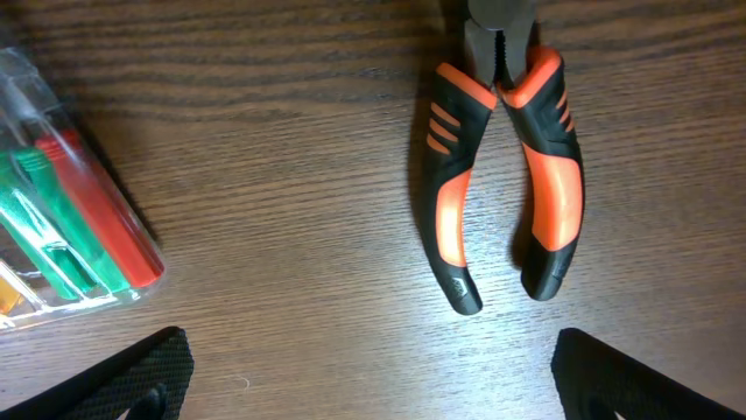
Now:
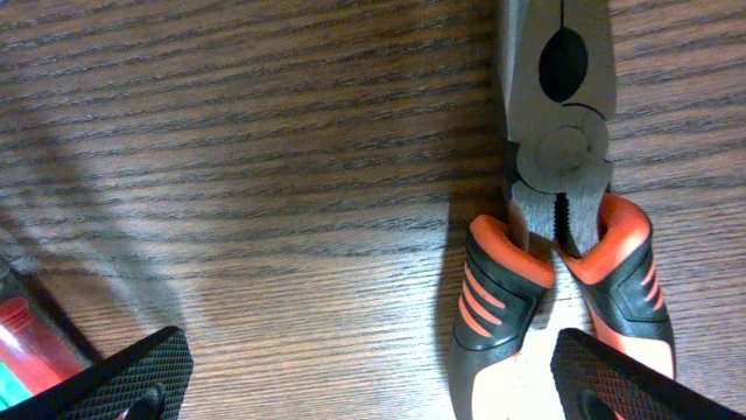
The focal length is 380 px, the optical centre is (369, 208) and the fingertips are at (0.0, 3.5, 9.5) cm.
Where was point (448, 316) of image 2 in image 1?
[417, 161]
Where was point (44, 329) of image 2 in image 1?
[93, 160]
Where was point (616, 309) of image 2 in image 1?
[539, 131]
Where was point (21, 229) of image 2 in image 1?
[73, 69]
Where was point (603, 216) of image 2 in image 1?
[530, 57]
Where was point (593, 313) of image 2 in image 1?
[526, 145]
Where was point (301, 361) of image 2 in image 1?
[300, 203]
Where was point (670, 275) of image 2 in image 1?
[585, 127]
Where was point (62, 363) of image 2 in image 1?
[106, 187]
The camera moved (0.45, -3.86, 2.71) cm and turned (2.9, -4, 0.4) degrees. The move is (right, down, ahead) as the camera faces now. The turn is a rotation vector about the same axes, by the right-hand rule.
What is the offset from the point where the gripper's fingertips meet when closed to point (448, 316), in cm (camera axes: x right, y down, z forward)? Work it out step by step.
Match in image 1: (417, 161)
Lens distortion: small
Without the rotation = (417, 161) rotated by (-2.9, 4, -0.4) degrees = (444, 180)
Disparity in y = 180 - 316 = -136 px
Pixels from centre = 180 - 208 = -28 px
Depth = (focal length * move down - pixels from centre * move ahead) / disparity = (380 * (-3.86) - (-28) * 2.71) / (-136) = (-1466.8 - (-75.88)) / (-136) = -1390.92 / (-136) = 10.2 cm
Right of the camera = (x - centre x) * depth / focal length = (448 - 369) * 10.2 / 380 = 2.1 cm
Down from the camera = (y - centre y) * depth / focal length = (316 - 208) * 10.2 / 380 = 2.9 cm
From the fingertips = (right, down, depth) - fingertips = (2.1, 2.9, 10.2) - (0.0, 3.5, 9.5) = (2.1, -0.6, 0.7) cm
Would closing now pinch that exact spot? maybe
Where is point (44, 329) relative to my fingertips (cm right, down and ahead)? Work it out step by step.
Match in image 1: (93, 160)
Lens distortion: small
Without the rotation = (93, 160) rotated by (-2.9, 4, -0.4) degrees = (133, 183)
Disparity in y = 183 - 329 = -146 px
Pixels from centre = 183 - 208 = -25 px
Depth = (focal length * move down - pixels from centre * move ahead) / disparity = (380 * (-3.86) - (-25) * 2.71) / (-146) = (-1466.8 - (-67.75)) / (-146) = -1399.05 / (-146) = 9.6 cm
Right of the camera = (x - centre x) * depth / focal length = (44 - 369) * 9.6 / 380 = -8.2 cm
Down from the camera = (y - centre y) * depth / focal length = (329 - 208) * 9.6 / 380 = 3.1 cm
From the fingertips = (right, down, depth) - fingertips = (-8.2, 3.1, 9.6) - (0.0, 3.5, 9.5) = (-8.2, -0.4, 0.1) cm
Would closing now pinch that exact spot? no
